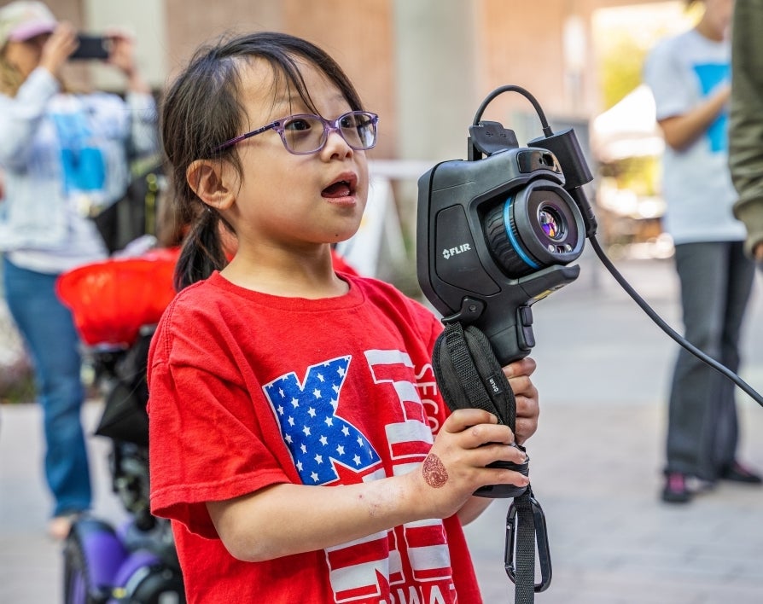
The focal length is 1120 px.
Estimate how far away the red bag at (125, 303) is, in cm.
283.6
